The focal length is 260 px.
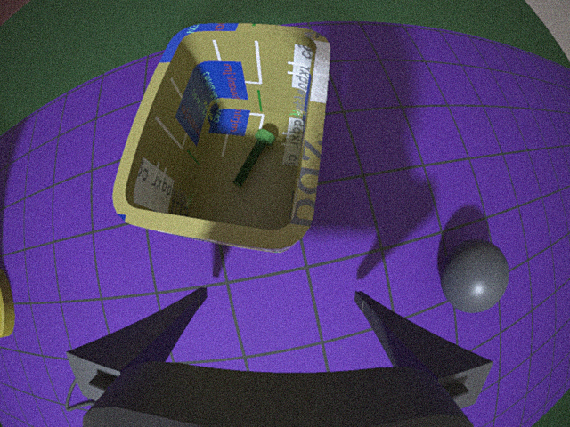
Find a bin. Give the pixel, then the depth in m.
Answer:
(217, 131), 0.197 m

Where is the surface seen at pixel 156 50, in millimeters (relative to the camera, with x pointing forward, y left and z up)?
(1266, 814, 1033)

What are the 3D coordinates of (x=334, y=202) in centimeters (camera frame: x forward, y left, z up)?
(19.2, -3.7, 0.8)

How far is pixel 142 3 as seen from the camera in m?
1.376

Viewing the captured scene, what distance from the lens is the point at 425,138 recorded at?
0.203m

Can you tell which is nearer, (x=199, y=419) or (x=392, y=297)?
(x=199, y=419)

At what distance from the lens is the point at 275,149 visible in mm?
195

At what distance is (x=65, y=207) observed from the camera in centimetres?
18.7

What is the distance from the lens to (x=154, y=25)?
4.310ft

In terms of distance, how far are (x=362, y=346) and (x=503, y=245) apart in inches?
6.72

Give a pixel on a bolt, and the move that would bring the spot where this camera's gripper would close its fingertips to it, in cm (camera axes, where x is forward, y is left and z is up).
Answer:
(254,155), offset (2.0, 1.9, 9.6)

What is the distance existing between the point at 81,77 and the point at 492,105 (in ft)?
7.007

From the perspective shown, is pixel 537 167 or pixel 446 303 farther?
pixel 537 167

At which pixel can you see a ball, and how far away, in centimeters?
(474, 276), 13.5 centimeters

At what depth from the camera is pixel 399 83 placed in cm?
21.3

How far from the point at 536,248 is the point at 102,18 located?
2770 mm

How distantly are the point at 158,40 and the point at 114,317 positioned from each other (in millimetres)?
1787

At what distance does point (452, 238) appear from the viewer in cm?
18.8

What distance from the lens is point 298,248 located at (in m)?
0.185
